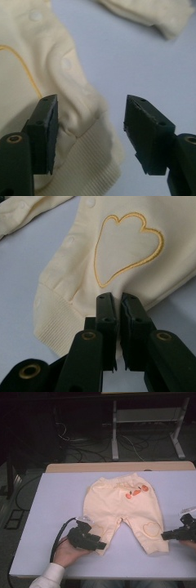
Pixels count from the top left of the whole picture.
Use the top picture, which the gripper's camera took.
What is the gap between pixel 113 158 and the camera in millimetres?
89

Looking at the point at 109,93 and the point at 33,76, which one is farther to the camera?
the point at 109,93

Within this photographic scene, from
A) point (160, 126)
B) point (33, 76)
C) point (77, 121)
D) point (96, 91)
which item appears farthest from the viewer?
point (96, 91)

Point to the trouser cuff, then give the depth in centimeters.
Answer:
(87, 162), 8.6 centimeters

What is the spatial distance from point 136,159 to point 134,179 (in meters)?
0.014

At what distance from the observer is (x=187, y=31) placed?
0.806 ft

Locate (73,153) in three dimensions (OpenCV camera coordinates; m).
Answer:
(-0.012, 0.028, 0.089)

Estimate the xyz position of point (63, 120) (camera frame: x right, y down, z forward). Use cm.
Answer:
(-1.9, 1.2, 9.4)

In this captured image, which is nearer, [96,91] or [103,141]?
[103,141]

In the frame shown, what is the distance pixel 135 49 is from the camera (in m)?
0.186

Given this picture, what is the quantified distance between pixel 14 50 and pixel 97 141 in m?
0.081

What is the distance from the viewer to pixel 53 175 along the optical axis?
87 mm

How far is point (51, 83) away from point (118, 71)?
0.084m

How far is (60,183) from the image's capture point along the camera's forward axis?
0.278 ft

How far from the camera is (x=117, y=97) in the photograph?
6.04 inches

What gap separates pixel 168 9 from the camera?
20.0 centimetres

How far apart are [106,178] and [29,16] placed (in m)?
0.118

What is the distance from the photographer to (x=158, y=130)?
71mm
